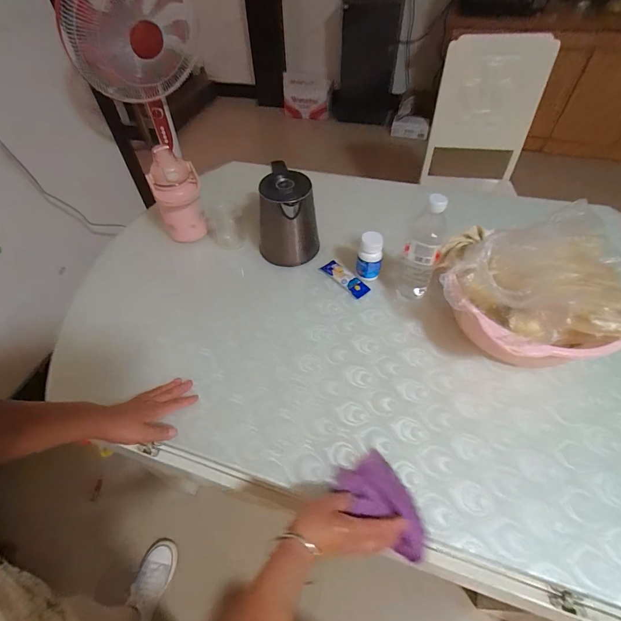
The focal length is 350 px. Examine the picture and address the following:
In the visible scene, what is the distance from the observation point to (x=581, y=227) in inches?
23.40

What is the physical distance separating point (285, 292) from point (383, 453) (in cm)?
36.9

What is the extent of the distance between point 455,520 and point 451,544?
2.9cm

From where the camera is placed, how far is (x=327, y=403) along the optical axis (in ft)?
2.007

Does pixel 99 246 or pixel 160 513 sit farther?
pixel 99 246

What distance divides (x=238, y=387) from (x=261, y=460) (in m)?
0.131

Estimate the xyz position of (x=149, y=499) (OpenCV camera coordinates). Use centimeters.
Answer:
(-56.9, 65.9, 123.2)

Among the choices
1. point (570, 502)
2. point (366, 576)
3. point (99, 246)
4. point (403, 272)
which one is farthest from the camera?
point (99, 246)

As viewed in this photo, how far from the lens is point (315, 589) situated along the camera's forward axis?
3.380ft

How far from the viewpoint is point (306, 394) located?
621 millimetres

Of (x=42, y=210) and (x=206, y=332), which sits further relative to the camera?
(x=42, y=210)

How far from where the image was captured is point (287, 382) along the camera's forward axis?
24.97 inches

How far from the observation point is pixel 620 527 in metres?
0.500

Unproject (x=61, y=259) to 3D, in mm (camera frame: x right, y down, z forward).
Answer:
(-986, -200, 1303)

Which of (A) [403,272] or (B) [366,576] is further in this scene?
(B) [366,576]

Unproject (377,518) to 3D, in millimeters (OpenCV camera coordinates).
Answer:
(84, 267, 472)

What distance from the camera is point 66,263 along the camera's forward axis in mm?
1326

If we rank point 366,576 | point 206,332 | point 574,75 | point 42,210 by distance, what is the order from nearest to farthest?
point 206,332, point 366,576, point 42,210, point 574,75

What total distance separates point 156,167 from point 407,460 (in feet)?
2.438

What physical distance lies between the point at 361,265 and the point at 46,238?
1.204 m

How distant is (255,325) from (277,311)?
2.23 inches

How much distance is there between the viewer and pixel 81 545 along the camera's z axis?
1132 mm

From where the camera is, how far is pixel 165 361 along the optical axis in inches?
26.14
